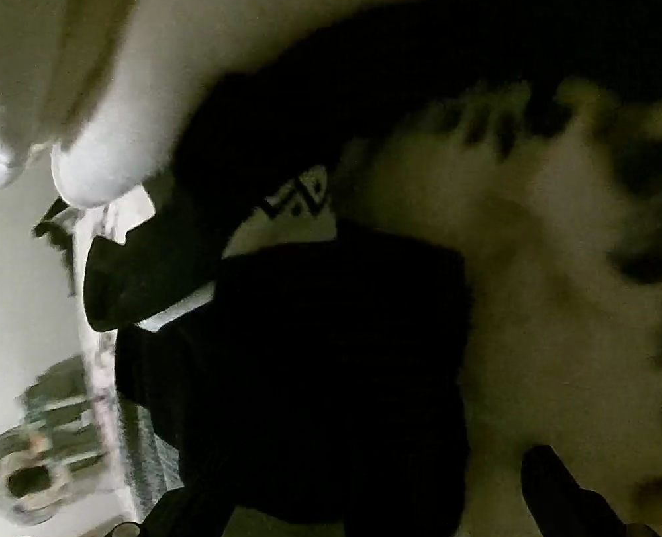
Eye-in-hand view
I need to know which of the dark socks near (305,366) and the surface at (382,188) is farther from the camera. surface at (382,188)
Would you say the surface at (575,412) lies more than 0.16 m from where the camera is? No
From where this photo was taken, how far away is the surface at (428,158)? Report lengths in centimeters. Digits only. 11.5
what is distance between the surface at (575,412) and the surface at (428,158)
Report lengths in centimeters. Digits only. 8.1
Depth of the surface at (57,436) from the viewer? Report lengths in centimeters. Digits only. 125.5
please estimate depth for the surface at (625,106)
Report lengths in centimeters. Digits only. 7.2
